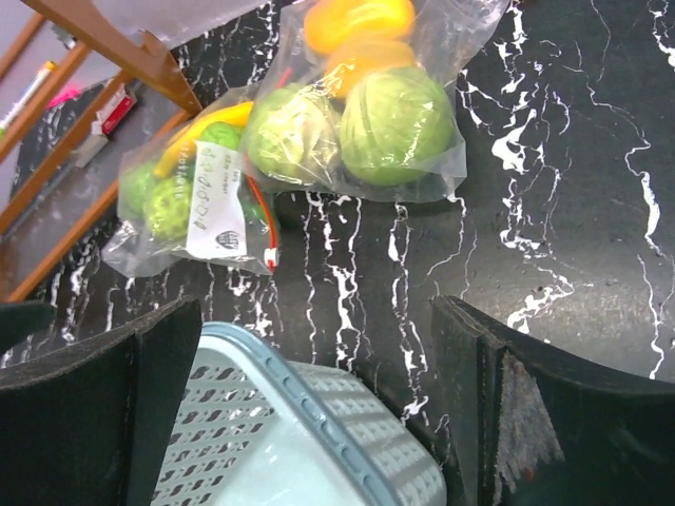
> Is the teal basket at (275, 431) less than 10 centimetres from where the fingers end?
No.
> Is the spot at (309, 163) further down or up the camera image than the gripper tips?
Up.
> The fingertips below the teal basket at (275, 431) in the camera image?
No.
